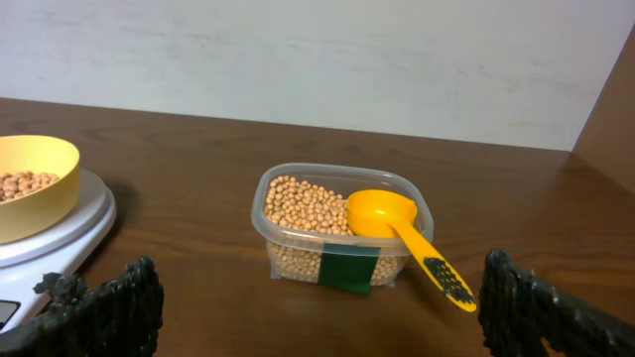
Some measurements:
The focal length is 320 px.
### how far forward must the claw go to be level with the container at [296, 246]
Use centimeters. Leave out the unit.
13.7

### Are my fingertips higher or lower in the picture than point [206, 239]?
lower

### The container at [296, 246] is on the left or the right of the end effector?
left

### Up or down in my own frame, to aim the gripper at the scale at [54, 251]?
down

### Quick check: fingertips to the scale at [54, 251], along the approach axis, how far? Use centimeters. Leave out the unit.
14.7

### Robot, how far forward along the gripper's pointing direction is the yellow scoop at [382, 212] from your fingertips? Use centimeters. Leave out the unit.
18.7

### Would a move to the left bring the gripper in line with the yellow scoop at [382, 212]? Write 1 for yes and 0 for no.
0

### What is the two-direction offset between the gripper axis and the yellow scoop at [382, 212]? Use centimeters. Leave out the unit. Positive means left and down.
[-6.2, 8.3]

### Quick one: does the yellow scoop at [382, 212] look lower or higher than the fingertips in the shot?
higher

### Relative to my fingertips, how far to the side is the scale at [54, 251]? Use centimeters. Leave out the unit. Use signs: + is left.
22.2

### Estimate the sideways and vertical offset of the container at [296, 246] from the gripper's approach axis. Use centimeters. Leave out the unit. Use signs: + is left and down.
[1.5, 8.5]

